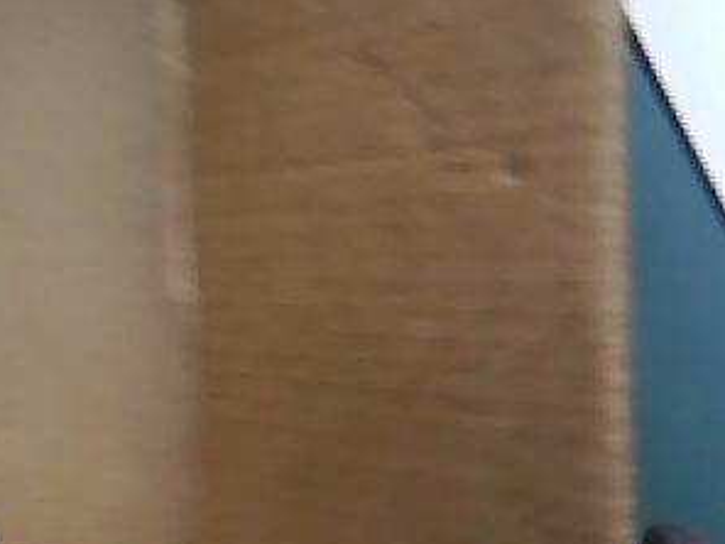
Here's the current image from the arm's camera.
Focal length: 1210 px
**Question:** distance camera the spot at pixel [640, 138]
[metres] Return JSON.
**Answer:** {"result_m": 0.267}

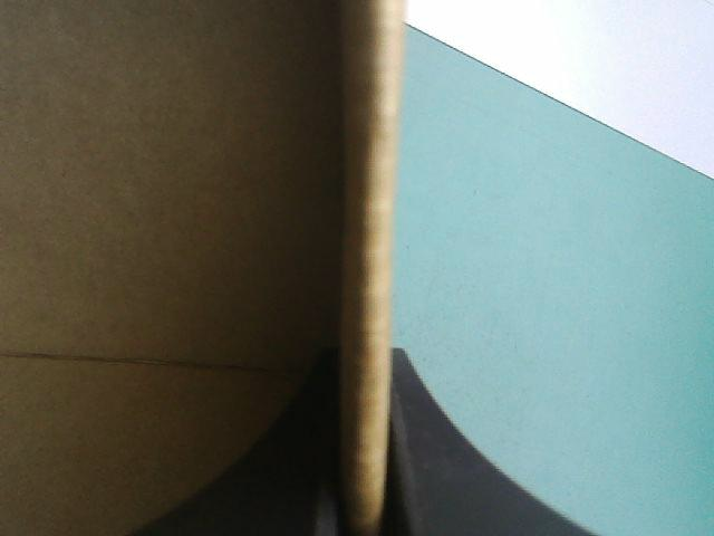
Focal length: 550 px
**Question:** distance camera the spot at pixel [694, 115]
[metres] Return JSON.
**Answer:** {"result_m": 0.619}

